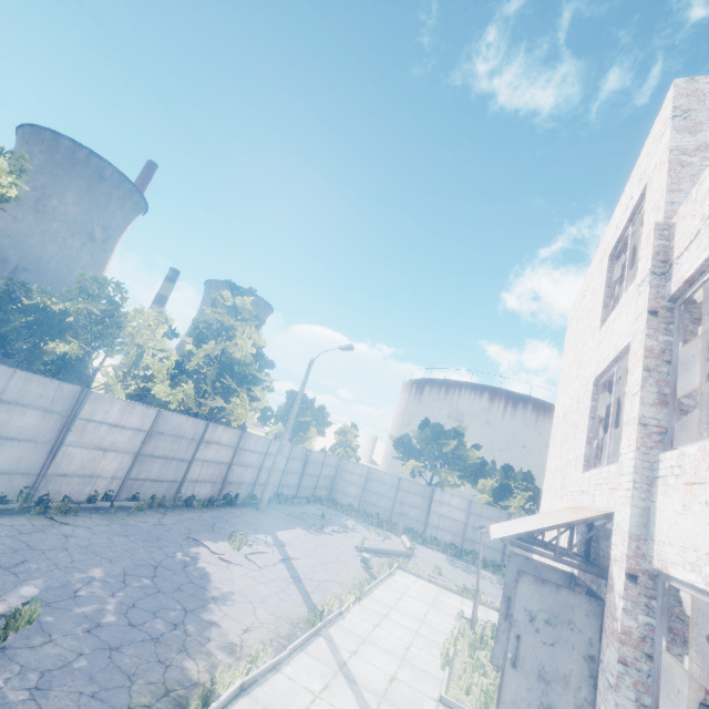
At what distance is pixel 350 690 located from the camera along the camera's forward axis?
6.99m

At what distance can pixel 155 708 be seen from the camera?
17.2 feet

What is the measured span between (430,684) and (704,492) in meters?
7.96

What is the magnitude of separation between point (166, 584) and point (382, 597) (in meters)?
7.27

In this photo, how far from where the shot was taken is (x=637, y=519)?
171 inches

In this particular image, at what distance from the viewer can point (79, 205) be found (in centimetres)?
6894

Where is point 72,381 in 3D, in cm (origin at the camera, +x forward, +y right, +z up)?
(1438, -1144, -110)

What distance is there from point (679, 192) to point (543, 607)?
23.1 feet

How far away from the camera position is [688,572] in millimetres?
3340

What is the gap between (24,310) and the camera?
46.3 ft

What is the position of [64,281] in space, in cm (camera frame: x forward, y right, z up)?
(6700, -5475, 1371)

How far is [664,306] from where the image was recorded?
507 cm

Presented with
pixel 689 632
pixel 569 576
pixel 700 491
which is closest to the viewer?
pixel 700 491

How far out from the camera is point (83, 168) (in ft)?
226

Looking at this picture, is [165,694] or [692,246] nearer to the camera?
[692,246]

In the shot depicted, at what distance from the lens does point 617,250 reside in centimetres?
905

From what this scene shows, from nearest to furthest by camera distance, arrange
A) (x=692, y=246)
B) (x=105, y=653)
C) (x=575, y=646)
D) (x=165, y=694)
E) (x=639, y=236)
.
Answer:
(x=692, y=246) → (x=575, y=646) → (x=165, y=694) → (x=105, y=653) → (x=639, y=236)

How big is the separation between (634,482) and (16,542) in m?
12.7

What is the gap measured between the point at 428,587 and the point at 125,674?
41.5ft

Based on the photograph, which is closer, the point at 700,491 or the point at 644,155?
the point at 700,491

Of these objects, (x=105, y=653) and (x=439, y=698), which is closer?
(x=105, y=653)

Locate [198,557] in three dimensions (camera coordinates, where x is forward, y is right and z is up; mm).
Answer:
(10906, -4789, -6254)

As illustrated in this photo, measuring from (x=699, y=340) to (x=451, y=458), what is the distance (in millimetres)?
26753
